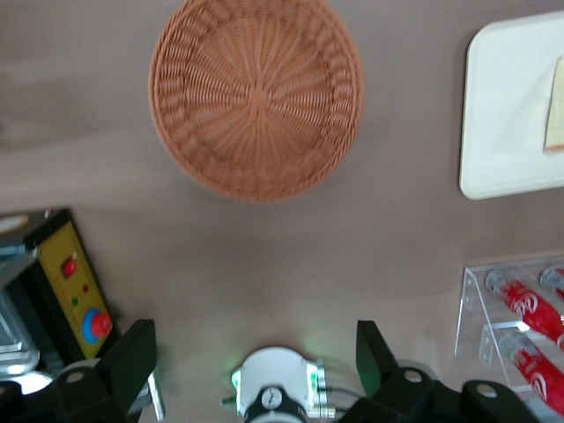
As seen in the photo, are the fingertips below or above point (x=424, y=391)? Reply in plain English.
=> The fingertips appear above point (x=424, y=391) in the photo.
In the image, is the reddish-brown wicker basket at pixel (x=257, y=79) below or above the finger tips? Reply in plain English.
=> The reddish-brown wicker basket at pixel (x=257, y=79) appears above the finger tips in the image.
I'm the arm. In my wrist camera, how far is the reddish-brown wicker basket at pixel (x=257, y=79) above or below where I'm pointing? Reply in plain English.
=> Go 19.2 centimetres up.
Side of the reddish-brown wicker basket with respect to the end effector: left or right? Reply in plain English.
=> I'm going with left.
